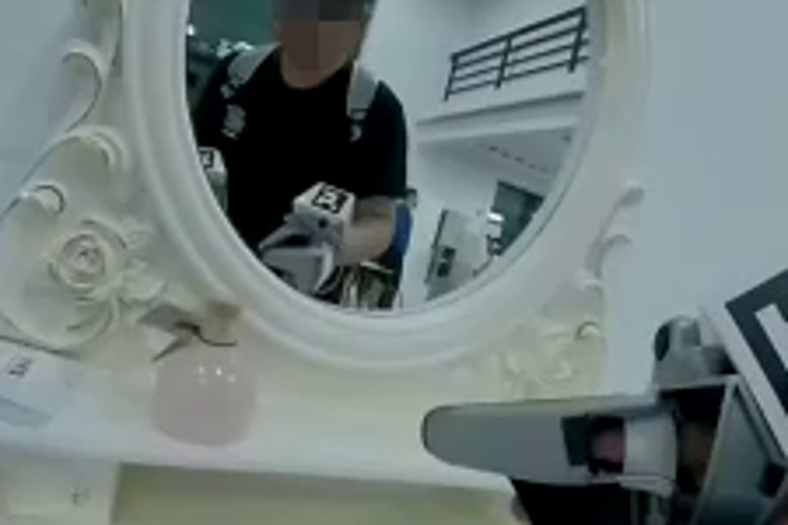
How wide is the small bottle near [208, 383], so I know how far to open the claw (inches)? Approximately 2.9 in.
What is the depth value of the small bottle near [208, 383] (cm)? Approximately 37.1 cm.
